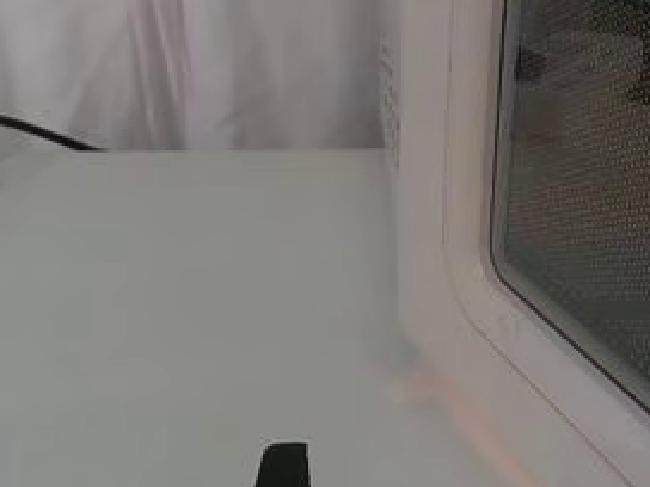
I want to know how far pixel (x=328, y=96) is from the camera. Approx. 68.3 cm.
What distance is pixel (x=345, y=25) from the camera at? Approx. 66.0 cm.
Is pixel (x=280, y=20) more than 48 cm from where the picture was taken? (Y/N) Y.
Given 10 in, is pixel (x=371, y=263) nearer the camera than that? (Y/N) N.
